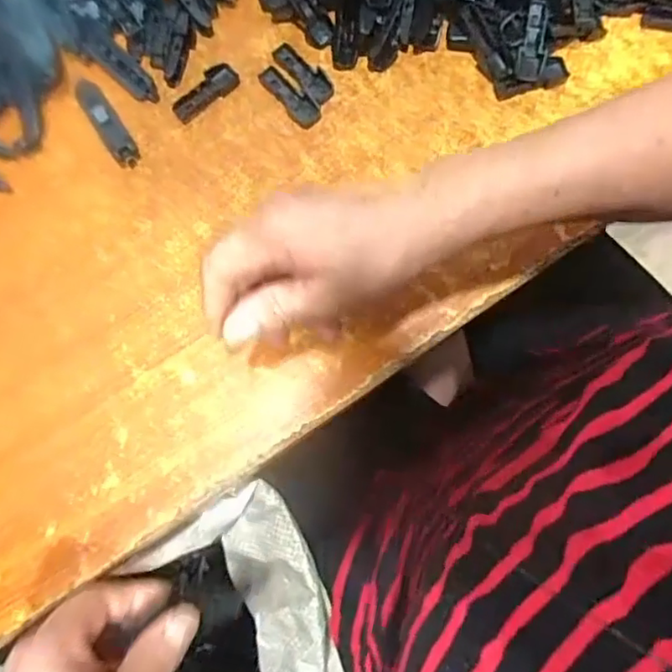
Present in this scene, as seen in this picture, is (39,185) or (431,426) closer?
(39,185)

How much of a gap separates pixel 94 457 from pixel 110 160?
200 millimetres

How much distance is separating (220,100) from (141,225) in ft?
0.344

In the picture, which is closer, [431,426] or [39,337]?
[39,337]

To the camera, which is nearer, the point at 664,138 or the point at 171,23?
the point at 664,138

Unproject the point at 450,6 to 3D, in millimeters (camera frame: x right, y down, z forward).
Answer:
(78, -224, 407)

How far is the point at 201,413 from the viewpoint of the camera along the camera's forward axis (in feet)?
1.235

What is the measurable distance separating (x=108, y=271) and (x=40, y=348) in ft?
0.215

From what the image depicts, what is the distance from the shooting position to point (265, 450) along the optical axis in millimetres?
371

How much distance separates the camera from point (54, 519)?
36.5cm

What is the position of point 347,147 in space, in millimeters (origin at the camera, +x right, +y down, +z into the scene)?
(8, -129, 412)

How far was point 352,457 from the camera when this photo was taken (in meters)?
0.529

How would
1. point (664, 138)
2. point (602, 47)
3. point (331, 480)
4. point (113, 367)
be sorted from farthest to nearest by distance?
point (331, 480), point (602, 47), point (113, 367), point (664, 138)

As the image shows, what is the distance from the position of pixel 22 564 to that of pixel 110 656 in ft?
0.290

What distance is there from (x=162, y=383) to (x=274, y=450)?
3.28 inches

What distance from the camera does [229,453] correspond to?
0.370m

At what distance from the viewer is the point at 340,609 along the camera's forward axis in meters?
0.427

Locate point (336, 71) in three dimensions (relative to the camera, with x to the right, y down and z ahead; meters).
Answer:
(0.000, -0.185, 0.420)

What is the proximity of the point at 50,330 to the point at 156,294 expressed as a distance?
7.1cm

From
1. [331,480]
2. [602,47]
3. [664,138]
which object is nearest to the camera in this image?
[664,138]

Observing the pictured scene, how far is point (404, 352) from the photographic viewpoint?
0.379 meters

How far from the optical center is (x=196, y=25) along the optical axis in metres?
0.426

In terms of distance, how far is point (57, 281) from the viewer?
39.6 centimetres
